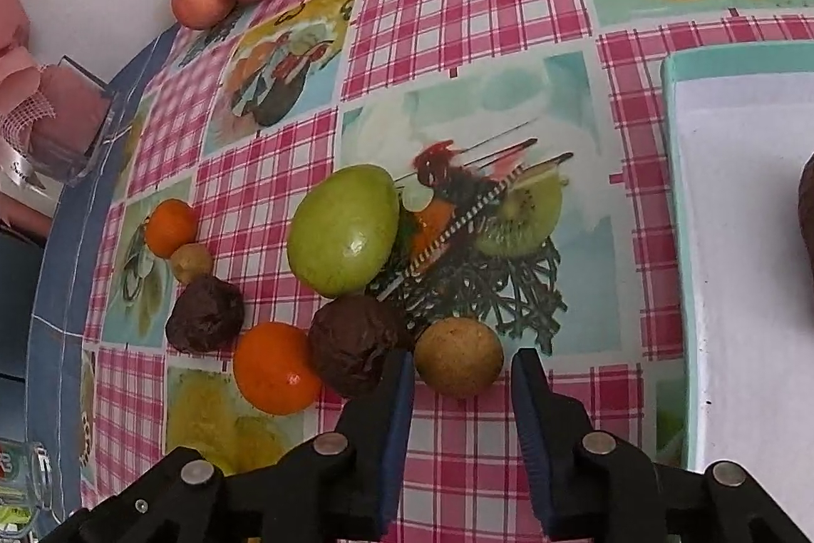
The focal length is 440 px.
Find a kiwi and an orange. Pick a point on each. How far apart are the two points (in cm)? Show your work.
Kiwi: pixel (521, 224), depth ≈ 15.2 cm
Orange: pixel (275, 375), depth ≈ 14.2 cm
Offset in the image plane ≈ 10.2 cm
Depth offset = 15.2 − 14.2 = 1.0 cm
Total distance = √(offset in the image plane² + depth offset²) = √(10.2² + 1.0²) = 10.2 cm
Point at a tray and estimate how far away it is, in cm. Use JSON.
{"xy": [790, 401], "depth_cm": 9.5}
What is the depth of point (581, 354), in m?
0.130
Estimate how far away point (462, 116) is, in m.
0.173
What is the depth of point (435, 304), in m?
0.156
